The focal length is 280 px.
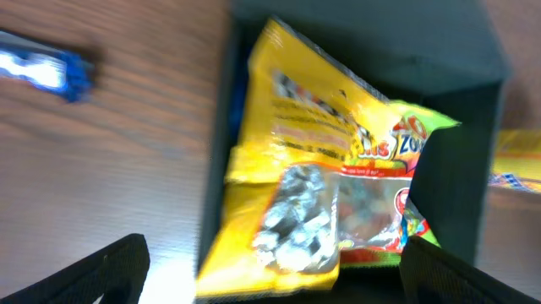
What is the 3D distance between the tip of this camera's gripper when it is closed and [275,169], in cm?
7.3

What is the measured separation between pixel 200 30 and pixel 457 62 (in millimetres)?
190

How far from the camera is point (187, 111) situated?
0.22m

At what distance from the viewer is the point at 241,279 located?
0.15m

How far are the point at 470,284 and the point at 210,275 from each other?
123 millimetres

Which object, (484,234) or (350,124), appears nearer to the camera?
(350,124)

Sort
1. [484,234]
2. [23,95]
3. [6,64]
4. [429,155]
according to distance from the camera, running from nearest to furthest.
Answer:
[6,64]
[23,95]
[429,155]
[484,234]

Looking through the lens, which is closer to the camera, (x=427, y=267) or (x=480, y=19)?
(x=427, y=267)

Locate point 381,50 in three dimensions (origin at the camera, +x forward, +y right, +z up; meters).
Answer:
(0.184, 0.074, 0.069)

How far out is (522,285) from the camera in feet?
1.06

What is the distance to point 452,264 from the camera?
0.232ft

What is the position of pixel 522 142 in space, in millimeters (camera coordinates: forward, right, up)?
(238, 219, 9)

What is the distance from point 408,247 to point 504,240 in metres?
0.32

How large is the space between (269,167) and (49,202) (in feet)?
0.56

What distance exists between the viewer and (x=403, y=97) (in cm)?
25.8

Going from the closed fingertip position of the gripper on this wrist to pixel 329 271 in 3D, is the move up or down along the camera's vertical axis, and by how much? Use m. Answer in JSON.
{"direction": "down", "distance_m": 0.046}

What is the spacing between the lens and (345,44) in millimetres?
187

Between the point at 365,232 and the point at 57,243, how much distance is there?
0.763 feet

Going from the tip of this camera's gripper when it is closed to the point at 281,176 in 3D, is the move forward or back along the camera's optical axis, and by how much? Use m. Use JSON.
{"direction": "forward", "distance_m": 0.069}

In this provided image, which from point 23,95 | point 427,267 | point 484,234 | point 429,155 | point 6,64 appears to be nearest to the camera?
point 427,267

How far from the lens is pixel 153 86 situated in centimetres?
21.4

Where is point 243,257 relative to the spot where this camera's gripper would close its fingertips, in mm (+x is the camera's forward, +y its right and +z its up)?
(59, -16, -25)

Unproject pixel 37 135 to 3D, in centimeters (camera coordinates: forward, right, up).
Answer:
(19.8, -17.1, 1.2)

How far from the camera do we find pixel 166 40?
8.40 inches

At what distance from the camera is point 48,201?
202mm

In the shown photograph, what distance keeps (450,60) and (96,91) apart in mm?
254

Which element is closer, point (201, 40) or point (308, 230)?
point (308, 230)
